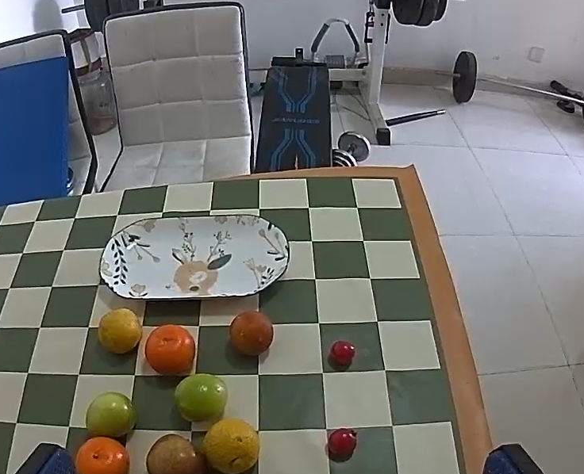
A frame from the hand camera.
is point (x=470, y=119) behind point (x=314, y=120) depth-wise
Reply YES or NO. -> YES
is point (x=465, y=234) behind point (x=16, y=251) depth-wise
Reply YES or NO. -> YES
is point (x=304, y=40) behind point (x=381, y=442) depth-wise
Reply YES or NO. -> YES
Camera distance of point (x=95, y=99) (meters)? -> 2.22 metres
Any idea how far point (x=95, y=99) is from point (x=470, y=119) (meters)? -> 1.88 metres
